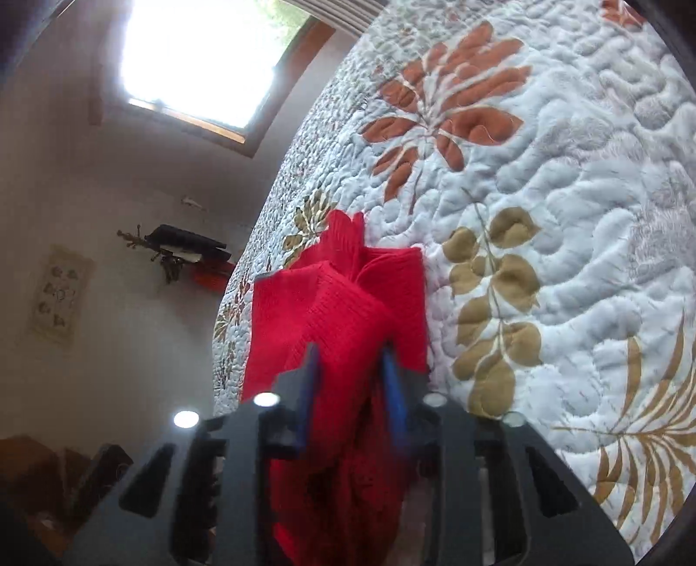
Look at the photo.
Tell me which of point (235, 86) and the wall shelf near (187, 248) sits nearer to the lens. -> point (235, 86)
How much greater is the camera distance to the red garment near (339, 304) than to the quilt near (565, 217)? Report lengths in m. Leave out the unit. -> 0.049
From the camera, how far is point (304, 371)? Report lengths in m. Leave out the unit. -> 0.101
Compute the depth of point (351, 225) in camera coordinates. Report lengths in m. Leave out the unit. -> 0.211
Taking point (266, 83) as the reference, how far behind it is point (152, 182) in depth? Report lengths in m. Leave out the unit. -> 0.590
